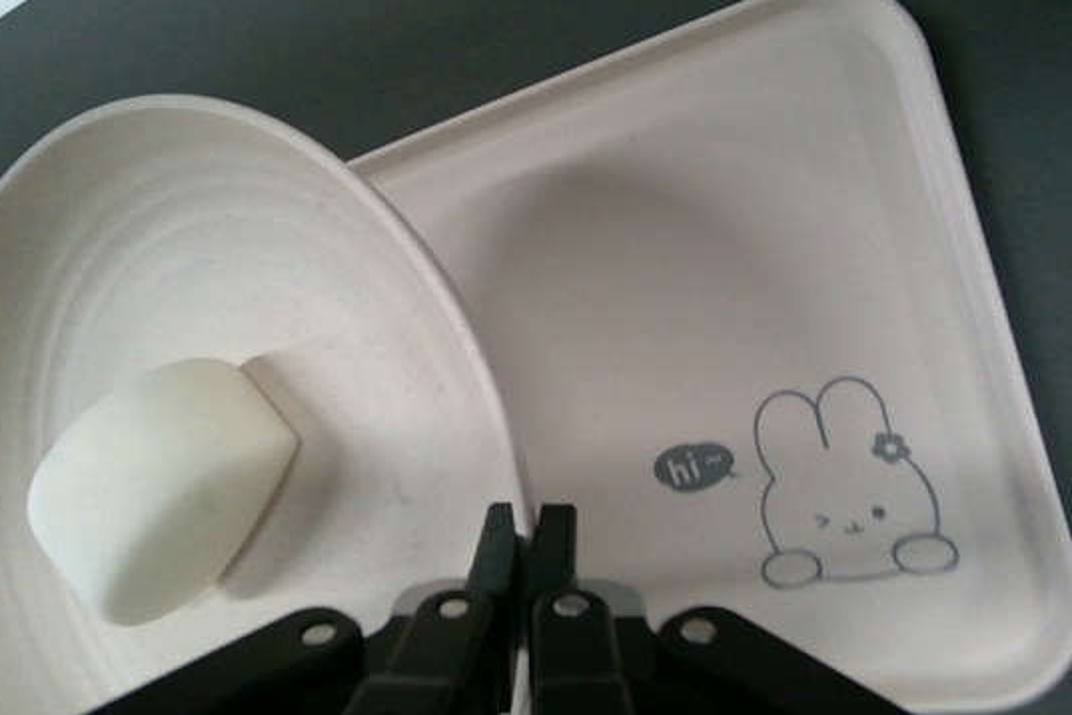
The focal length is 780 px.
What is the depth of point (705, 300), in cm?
25.5
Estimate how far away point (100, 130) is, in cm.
18.0
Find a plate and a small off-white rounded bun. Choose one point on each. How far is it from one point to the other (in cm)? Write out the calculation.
Plate: at (172, 226), depth ≈ 19.4 cm
Small off-white rounded bun: at (154, 486), depth ≈ 17.2 cm
Difference across the image ≈ 6.0 cm
Depth difference = 19.4 − 17.2 = 2.2 cm
Distance = √(difference across the image² + depth difference²) = √(6.0² + 2.2²) = 6.4 cm
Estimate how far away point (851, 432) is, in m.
0.238
